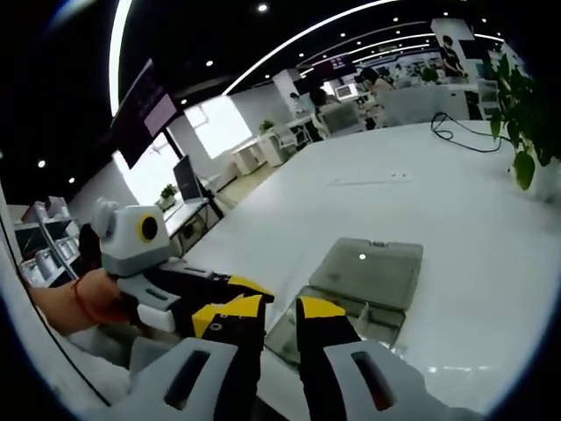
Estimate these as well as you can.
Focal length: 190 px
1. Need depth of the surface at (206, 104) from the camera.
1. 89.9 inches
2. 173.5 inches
2. 173.5 inches
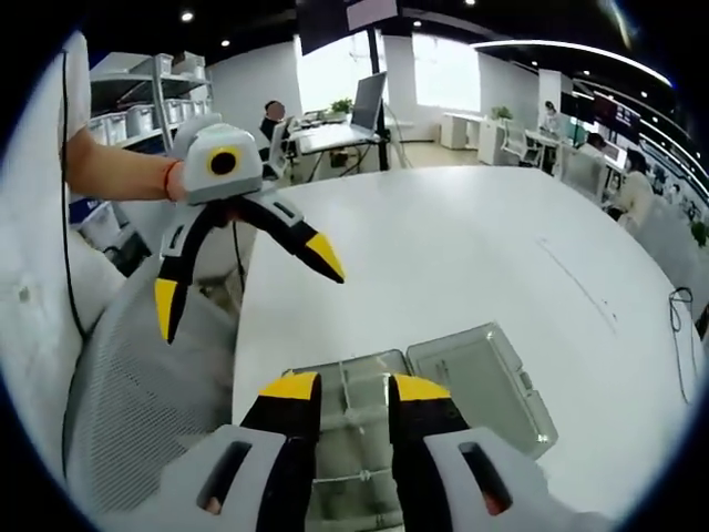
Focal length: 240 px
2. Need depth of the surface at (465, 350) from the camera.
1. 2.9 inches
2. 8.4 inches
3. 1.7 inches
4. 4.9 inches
2. 8.4 inches
